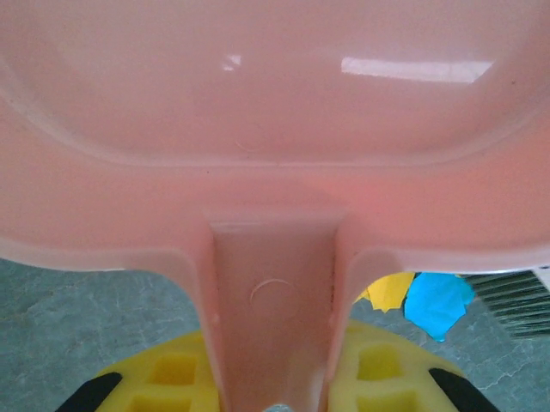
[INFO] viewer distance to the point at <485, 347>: 0.35 m
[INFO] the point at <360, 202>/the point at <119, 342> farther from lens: the point at <119, 342>
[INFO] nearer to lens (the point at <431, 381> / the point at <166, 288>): the point at <431, 381>
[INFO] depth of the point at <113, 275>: 0.35 m
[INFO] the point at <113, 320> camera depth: 0.34 m
